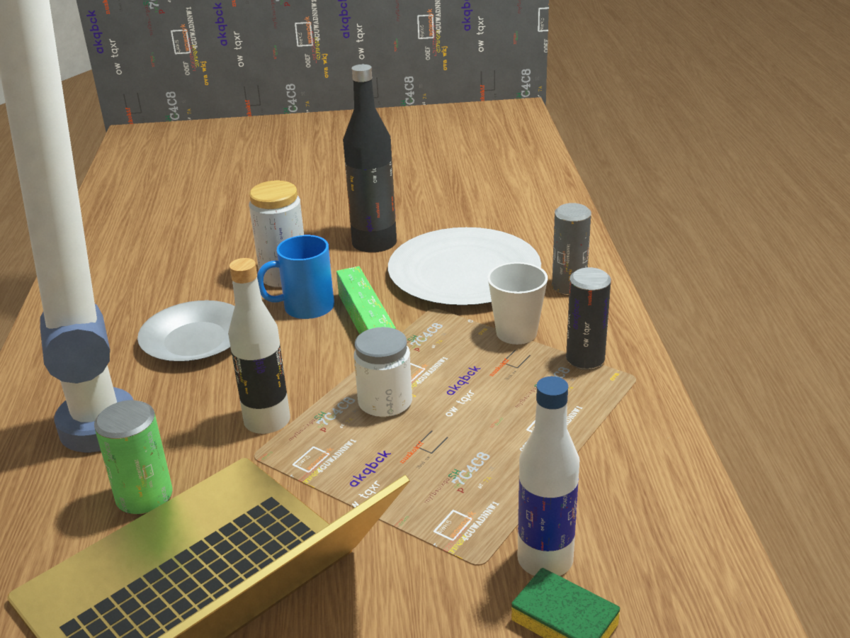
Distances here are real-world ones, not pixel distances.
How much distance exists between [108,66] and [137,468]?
1.252 m

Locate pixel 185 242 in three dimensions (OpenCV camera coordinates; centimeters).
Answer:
(-40.9, -13.1, 170.1)

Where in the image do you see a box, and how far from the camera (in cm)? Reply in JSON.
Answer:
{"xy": [361, 300], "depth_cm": 143.5}

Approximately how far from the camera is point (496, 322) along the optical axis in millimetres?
1402

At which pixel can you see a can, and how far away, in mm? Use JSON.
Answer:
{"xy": [569, 244], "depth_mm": 1458}

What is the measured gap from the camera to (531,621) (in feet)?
3.219

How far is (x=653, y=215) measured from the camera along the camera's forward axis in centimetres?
312.1

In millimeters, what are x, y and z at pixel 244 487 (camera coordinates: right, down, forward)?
(-211, 197, 1164)

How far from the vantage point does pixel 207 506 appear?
3.740 ft

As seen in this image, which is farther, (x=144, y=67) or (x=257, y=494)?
(x=144, y=67)

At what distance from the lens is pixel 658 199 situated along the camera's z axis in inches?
126.52

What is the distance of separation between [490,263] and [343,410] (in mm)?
418

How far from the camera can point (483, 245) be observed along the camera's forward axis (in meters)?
1.632

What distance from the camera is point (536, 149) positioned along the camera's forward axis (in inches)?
77.57

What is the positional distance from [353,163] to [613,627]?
0.855 meters

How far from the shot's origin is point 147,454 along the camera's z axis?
111.0cm

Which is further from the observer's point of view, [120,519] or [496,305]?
[496,305]

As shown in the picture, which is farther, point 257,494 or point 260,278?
point 260,278
